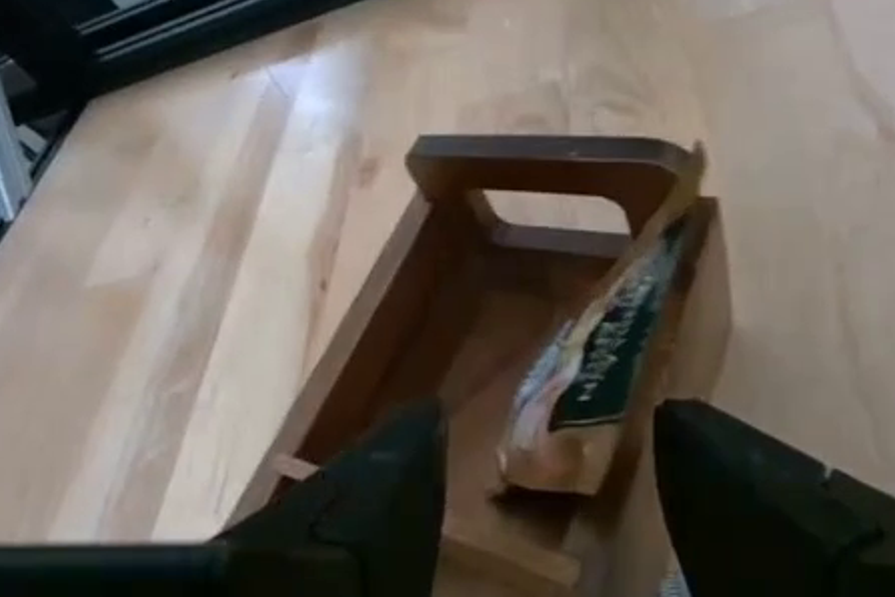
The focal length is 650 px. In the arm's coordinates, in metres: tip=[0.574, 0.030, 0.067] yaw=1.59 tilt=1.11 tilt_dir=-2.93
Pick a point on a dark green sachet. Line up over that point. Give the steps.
Dark green sachet: pixel (589, 369)
Spot straight below the gripper: (550, 413)
Gap right in the image ≈ 0.008 m
Gap up in the image ≈ 0.004 m
Image right, in the arm's axes = (cos(yaw), sin(yaw)) = (cos(1.59), sin(1.59)) = (-0.019, 1.000)
Image up, in the arm's axes = (-sin(yaw), cos(yaw)) = (-1.000, -0.019)
Move = gap right * image right + gap up * image up = 0.008 * (-0.019, 1.000) + 0.004 * (-1.000, -0.019) = (-0.004, 0.008) m
New position = tip + move = (0.574, 0.030) + (-0.004, 0.008) = (0.570, 0.038) m
Distance to move = sqrt((-0.004)^2 + 0.008^2) = 0.009 m
Already lined up (within 0.02 m)? 0.009 < 0.02, so yes
